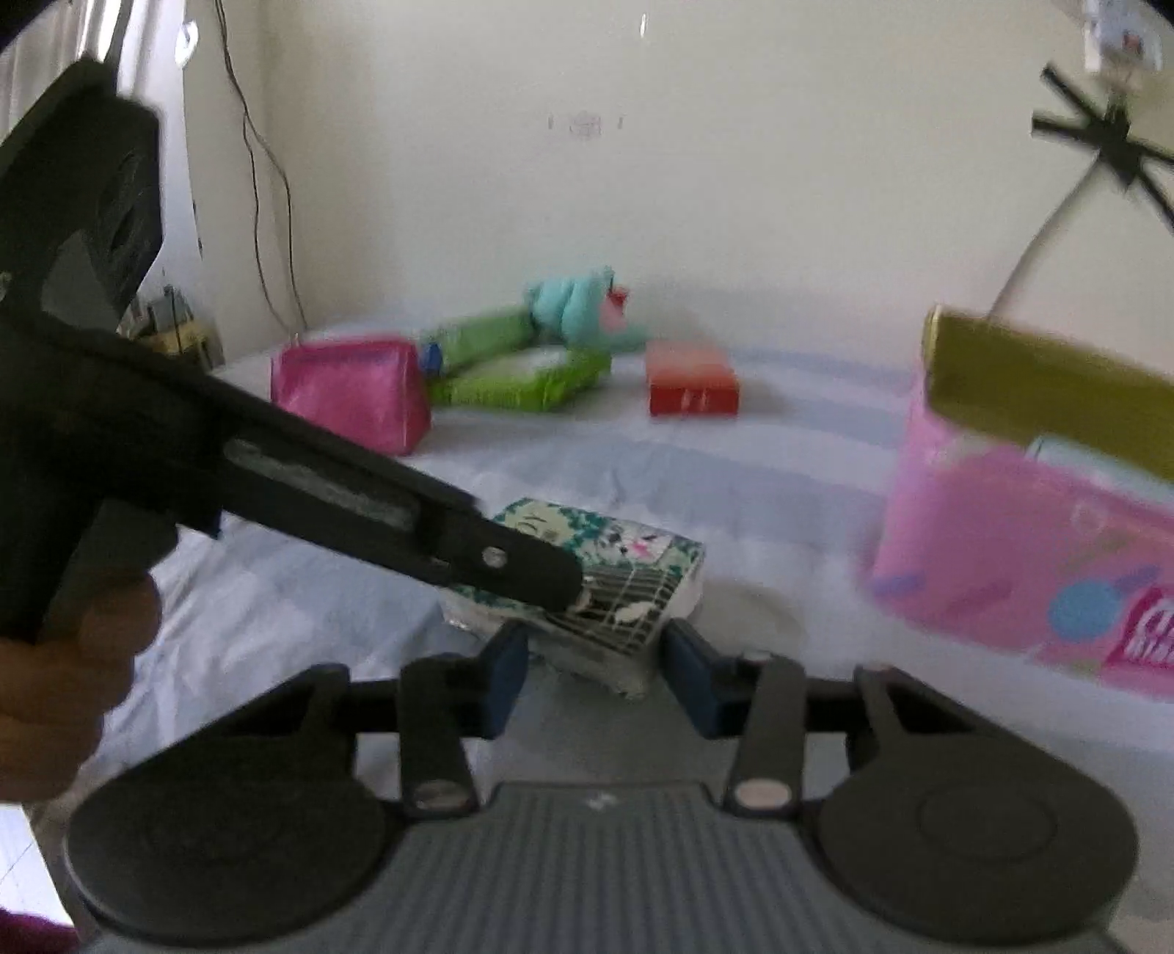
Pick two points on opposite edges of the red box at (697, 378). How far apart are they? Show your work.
True size ~ 5.5 cm
Edges: (646, 379), (737, 378)
Size in the image = sqrt((737 - 646)**2 + (379 - 378)**2) = 91 px
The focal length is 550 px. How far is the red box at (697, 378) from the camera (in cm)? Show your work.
Distance from the camera = focal length * true size / size in the image = 550 * 5.5 / 91 = 33.2 cm
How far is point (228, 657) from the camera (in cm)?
17.4
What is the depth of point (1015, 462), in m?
0.129
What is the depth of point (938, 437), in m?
0.146
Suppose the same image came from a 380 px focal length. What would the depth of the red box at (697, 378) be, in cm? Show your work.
Distance from the camera = focal length * true size / size in the image = 380 * 5.5 / 91 = 23.0 cm
